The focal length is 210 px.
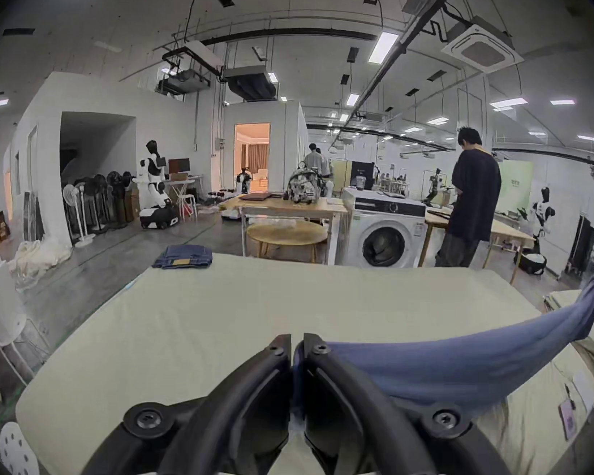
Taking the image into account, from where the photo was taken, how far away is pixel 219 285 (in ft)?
2.447

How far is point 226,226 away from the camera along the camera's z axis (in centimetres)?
346.9

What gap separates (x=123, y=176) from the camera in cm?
303.7

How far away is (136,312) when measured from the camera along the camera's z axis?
0.516m

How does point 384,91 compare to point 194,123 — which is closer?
point 194,123

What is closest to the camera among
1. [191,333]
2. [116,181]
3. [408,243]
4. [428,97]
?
[191,333]

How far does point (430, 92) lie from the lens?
6.026 meters

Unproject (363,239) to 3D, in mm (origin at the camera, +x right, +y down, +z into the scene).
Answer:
(497, 11, 1484)

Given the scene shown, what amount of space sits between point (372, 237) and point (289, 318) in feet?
3.604

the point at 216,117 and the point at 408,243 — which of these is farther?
the point at 216,117

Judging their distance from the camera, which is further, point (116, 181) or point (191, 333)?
point (116, 181)

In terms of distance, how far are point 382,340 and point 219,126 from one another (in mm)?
6648

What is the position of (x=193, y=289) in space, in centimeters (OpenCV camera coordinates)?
(-38.9, 19.4, 69.4)

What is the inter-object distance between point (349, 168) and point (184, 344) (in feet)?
25.636

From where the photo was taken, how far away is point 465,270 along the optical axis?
3.135 feet

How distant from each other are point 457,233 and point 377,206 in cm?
65.3

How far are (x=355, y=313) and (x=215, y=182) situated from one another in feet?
19.741

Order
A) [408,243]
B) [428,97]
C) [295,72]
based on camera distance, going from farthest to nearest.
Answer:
[295,72] > [428,97] > [408,243]

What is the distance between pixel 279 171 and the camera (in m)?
6.080

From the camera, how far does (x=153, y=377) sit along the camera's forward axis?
0.331 meters

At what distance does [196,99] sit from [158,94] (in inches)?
53.23

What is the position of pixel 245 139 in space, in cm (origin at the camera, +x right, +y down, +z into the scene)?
(-168.4, -324.3, 620.0)

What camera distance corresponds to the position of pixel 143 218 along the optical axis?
114.85 inches
